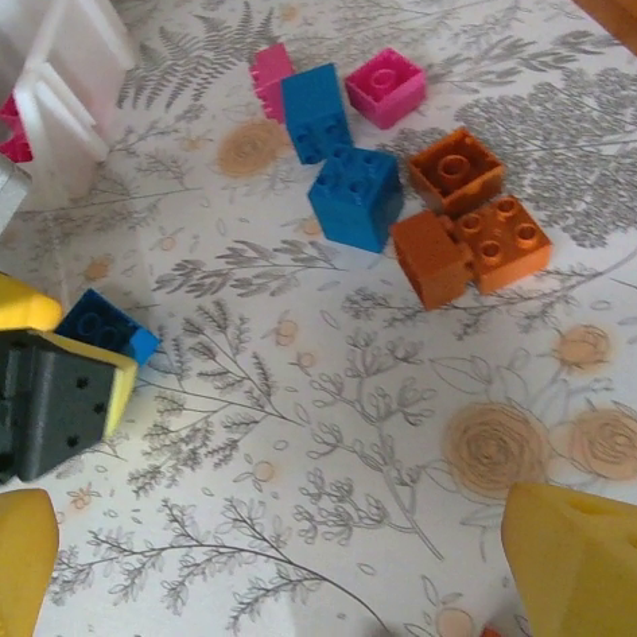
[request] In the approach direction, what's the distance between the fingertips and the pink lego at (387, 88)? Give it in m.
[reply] I'd say 0.235 meters.
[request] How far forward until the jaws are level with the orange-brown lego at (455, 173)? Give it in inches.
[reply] The orange-brown lego at (455, 173) is 7.3 inches ahead.
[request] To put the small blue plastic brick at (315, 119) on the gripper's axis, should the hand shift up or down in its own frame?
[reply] You'd move up.
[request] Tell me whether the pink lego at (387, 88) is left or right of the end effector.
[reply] For the pink lego at (387, 88), it's right.
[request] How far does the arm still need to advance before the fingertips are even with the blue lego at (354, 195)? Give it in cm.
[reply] 16.2 centimeters ahead.
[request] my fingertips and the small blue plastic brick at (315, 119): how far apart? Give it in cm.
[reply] I estimate 22.8 centimeters.
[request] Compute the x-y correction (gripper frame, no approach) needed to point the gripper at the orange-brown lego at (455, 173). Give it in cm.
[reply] You'd move 8.8 centimeters to the right and 2.6 centimeters up.
